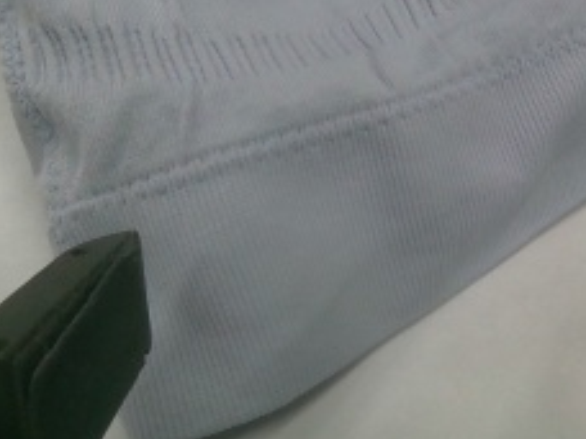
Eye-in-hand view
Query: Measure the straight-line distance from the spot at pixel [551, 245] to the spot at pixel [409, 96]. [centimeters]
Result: 7.5 cm
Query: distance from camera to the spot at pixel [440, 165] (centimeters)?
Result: The camera is 12.9 cm from the spot at pixel [440, 165].
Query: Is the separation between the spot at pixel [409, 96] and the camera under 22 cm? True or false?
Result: True
